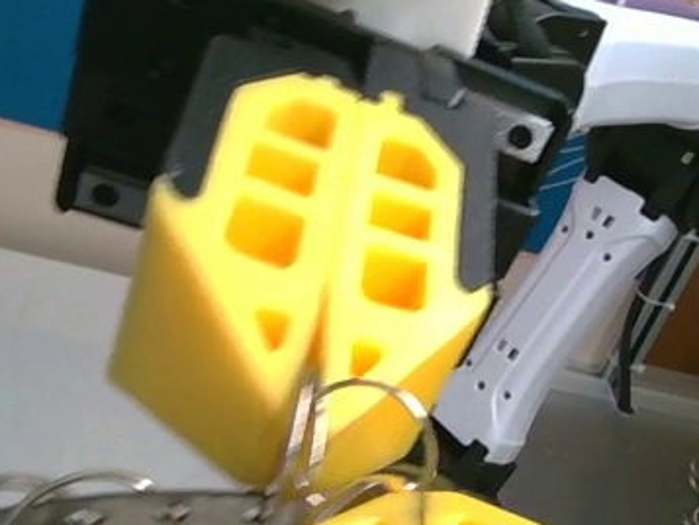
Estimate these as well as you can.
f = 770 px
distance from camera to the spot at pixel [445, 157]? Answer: 5.1 inches
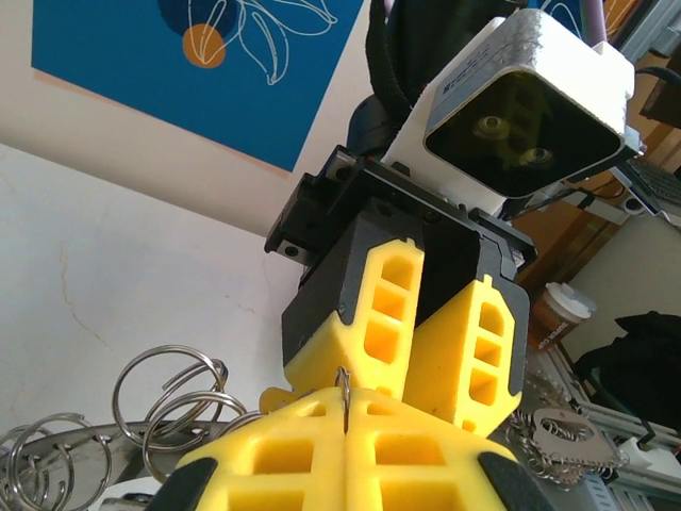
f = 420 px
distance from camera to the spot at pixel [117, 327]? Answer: 19.2 inches
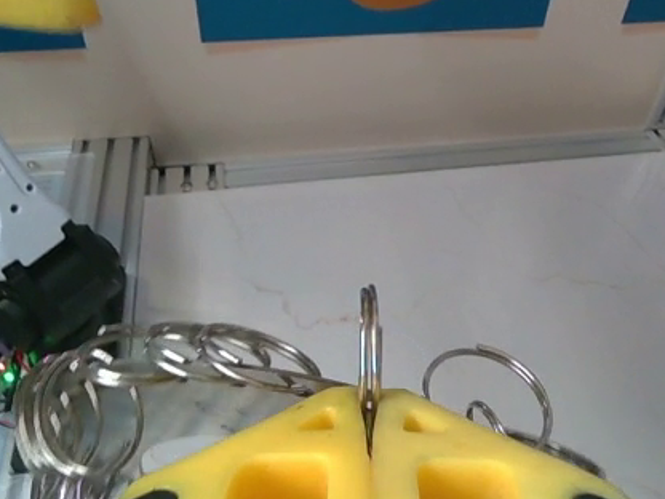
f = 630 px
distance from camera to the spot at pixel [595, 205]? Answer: 28.3 inches
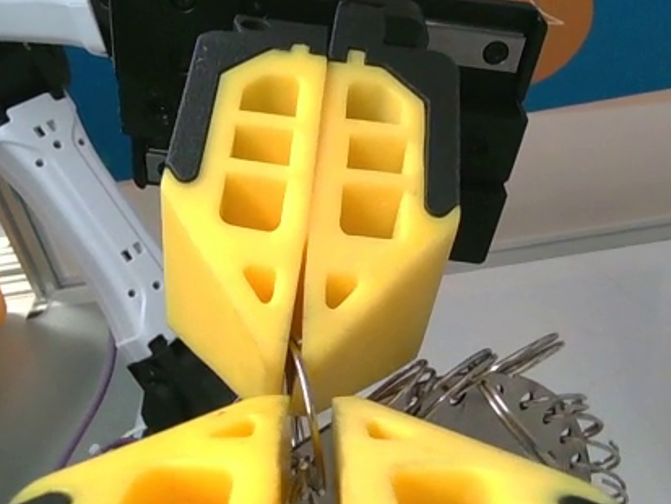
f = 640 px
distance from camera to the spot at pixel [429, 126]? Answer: 4.5 inches
